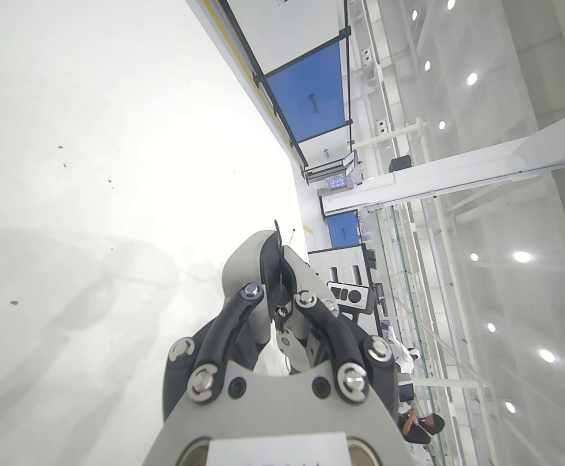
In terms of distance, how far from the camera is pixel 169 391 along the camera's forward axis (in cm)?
6.3

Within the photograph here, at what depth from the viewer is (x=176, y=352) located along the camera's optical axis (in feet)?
0.237

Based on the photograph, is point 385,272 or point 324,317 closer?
point 324,317

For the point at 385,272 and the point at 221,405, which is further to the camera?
the point at 385,272

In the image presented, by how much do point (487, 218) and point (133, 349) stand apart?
4.819m

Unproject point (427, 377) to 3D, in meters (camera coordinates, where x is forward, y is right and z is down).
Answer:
(4.064, 3.099, 2.819)

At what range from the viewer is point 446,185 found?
9.385 ft

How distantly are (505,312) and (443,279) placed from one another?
91.4cm

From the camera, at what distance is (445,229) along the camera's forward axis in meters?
3.717

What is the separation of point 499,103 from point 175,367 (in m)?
4.603

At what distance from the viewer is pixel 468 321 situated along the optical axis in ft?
11.909

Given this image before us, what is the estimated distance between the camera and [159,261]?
0.556ft

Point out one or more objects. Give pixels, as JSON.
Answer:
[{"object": "thin black zip tie", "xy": [277, 227]}]

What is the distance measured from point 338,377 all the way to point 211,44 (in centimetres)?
44.7

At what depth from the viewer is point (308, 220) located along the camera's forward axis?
2.876m

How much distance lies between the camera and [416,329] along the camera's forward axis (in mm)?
4174

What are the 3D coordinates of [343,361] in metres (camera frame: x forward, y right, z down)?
(0.065, 0.021, 0.039)

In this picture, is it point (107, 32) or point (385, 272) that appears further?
point (385, 272)
